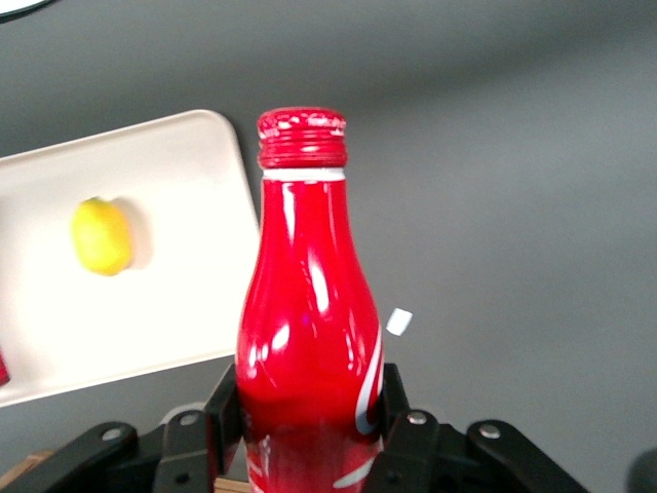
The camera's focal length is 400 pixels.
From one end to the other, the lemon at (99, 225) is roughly 8.0 centimetres.
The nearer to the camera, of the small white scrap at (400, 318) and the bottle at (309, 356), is the bottle.
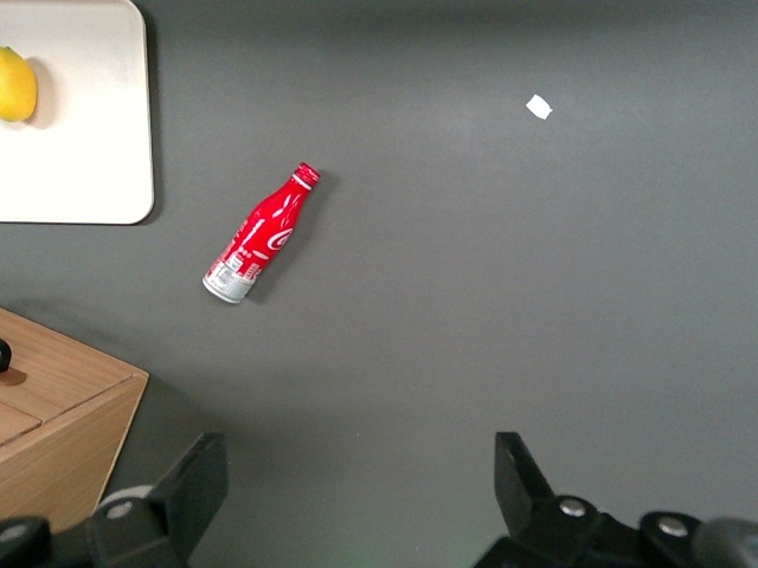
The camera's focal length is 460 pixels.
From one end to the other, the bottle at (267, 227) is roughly 18.7 centimetres.
